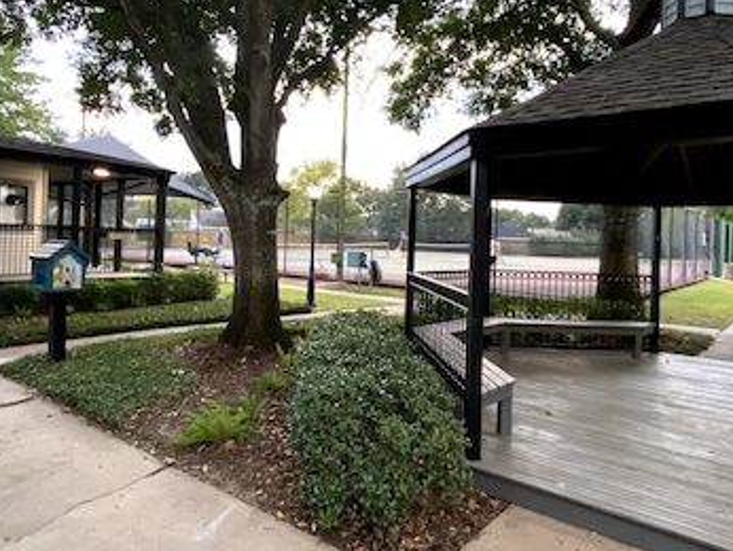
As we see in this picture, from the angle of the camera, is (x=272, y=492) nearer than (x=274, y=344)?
Yes

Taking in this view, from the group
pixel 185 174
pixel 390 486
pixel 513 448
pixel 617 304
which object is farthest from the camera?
pixel 185 174

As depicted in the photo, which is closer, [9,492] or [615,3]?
[9,492]

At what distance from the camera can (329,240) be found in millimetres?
59838

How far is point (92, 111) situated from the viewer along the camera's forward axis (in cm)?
987

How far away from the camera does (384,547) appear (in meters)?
3.31

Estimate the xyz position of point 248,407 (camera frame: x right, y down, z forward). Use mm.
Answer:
(-1076, 1184, 5076)

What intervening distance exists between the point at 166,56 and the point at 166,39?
215mm

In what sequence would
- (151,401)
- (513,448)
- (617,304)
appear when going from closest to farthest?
(513,448), (151,401), (617,304)

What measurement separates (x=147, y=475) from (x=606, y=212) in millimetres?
9433

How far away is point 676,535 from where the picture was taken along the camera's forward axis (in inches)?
128

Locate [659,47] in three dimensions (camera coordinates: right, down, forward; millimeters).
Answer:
(2582, -2019, 4567)

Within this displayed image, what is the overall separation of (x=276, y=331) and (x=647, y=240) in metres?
27.2

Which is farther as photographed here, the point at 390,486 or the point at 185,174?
the point at 185,174

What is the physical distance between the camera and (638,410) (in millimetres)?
5492

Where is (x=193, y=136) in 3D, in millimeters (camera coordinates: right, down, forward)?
(-2273, -1861, 6966)

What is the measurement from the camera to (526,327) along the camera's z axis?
7.94 metres

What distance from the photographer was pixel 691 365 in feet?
24.4

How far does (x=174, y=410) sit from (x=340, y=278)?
14.7 meters

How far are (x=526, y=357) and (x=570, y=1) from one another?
689 cm

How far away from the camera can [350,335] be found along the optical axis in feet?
16.9

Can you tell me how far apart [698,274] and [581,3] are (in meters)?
19.2

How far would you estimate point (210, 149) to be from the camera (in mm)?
7046
